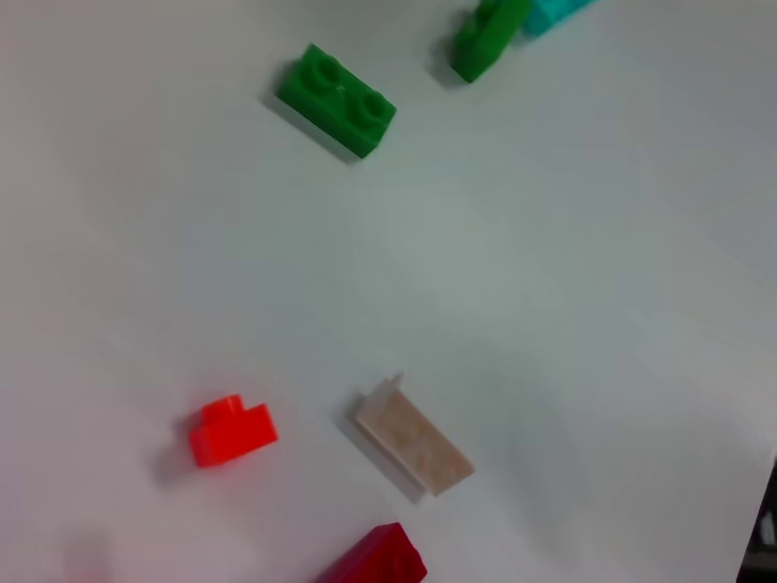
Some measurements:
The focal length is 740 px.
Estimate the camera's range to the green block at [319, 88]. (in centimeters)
20.4 cm.
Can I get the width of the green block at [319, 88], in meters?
0.017 m.
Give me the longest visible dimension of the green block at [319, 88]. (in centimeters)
3.1 cm.
